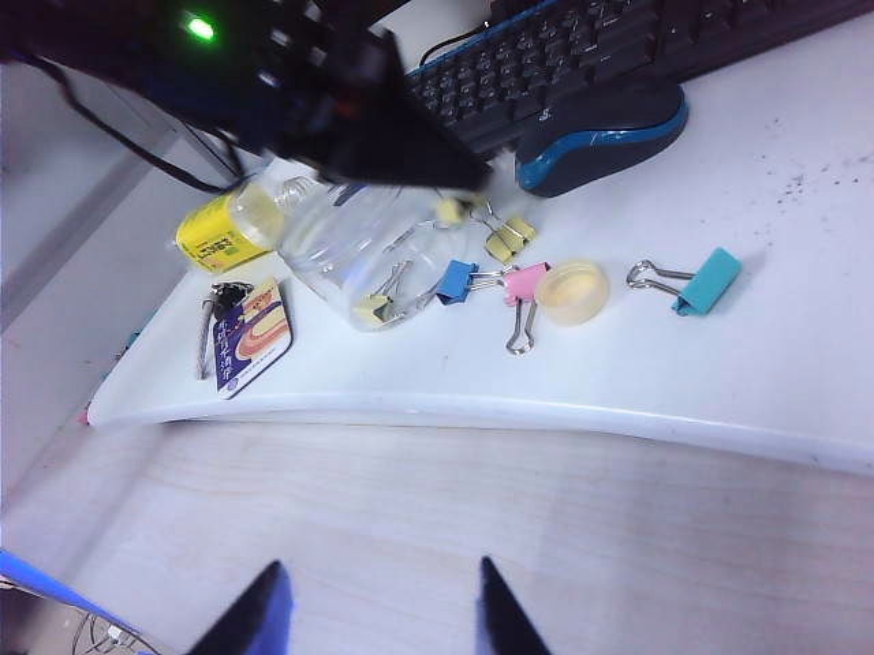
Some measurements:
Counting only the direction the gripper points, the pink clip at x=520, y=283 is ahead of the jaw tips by 217 millimeters.
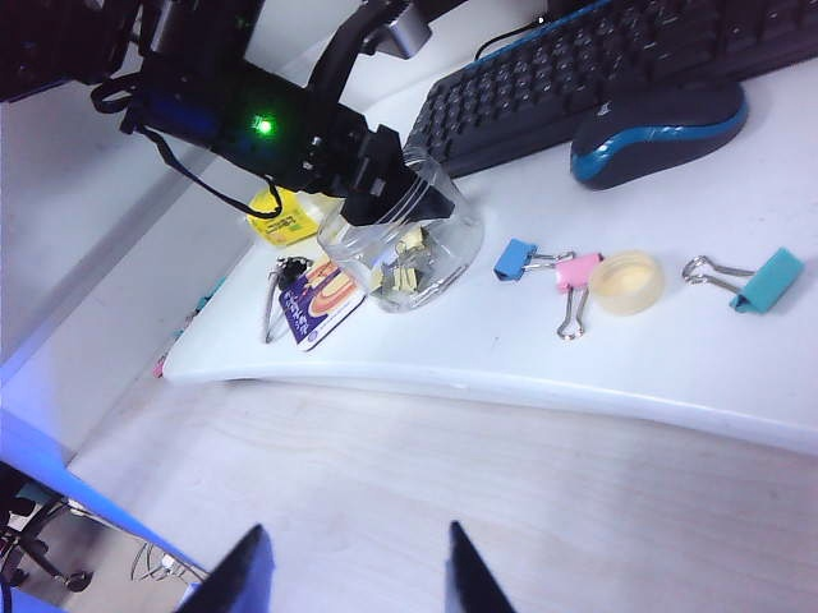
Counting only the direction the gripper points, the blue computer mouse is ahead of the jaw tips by 259 millimeters.
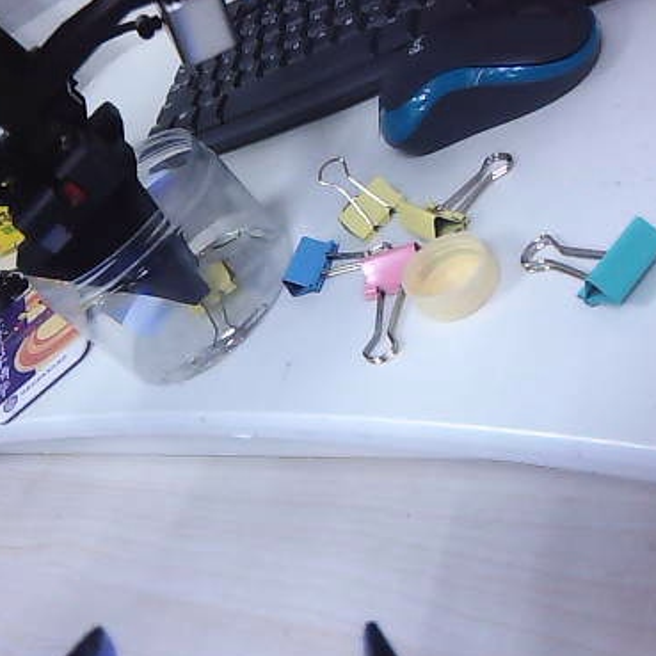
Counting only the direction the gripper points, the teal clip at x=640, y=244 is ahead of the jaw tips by 154 millimeters.
